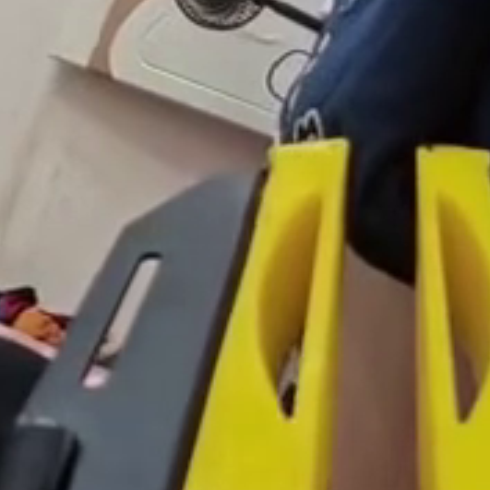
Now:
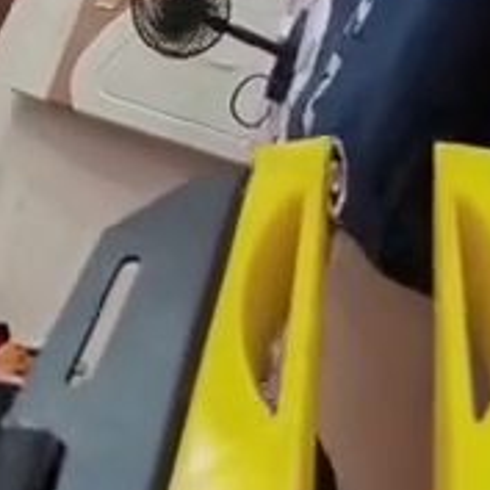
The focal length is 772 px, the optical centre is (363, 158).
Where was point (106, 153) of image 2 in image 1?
[145, 124]
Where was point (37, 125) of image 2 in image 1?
[76, 94]
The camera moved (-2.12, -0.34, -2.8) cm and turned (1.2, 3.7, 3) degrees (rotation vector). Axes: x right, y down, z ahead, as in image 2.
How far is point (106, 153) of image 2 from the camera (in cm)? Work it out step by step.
In image 1: (145, 124)
Lens distortion: too large to triangulate
Depth by eye ≈ 156.1 cm
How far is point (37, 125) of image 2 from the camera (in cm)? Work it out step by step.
In image 1: (76, 94)
Lens distortion: too large to triangulate
Depth by eye ≈ 155.6 cm
